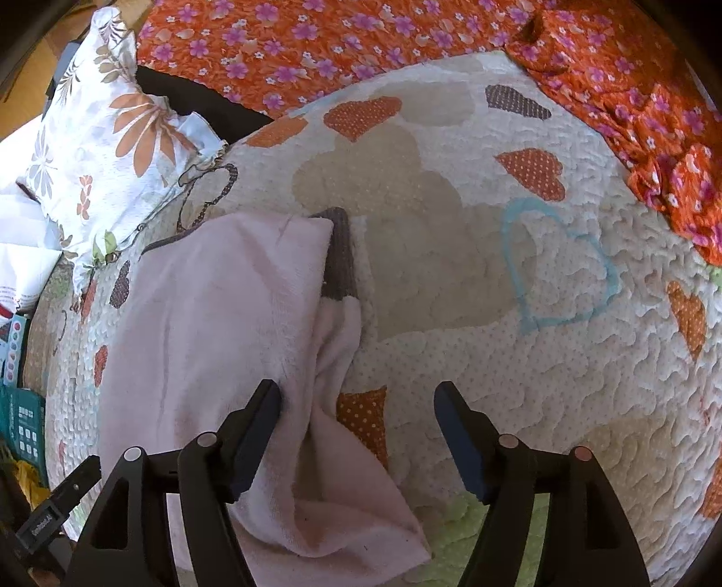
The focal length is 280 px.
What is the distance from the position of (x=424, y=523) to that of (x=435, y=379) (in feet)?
0.255

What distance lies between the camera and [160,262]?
0.205 meters

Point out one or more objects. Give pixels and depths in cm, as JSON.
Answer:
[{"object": "pink cloth", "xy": [216, 325], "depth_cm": 14.6}, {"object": "quilt", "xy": [541, 383], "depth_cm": 11.9}]

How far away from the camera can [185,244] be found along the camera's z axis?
0.208 metres

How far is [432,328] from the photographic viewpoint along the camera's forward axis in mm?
150

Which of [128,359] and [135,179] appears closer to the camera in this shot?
[128,359]

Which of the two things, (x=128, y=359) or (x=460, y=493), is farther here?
(x=128, y=359)

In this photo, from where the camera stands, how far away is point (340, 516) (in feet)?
0.320

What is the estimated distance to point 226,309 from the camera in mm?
150

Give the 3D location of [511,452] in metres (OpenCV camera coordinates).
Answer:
(0.045, 0.041, 0.064)

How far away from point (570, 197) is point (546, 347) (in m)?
0.119

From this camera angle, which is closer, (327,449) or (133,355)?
(327,449)

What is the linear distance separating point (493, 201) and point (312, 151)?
173 mm

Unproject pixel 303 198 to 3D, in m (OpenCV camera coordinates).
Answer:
(-0.044, -0.092, 0.214)

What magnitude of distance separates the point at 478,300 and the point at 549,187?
0.372 ft

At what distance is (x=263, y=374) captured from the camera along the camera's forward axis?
0.123 metres

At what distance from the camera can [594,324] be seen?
118 mm

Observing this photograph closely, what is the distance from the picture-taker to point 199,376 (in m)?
0.133
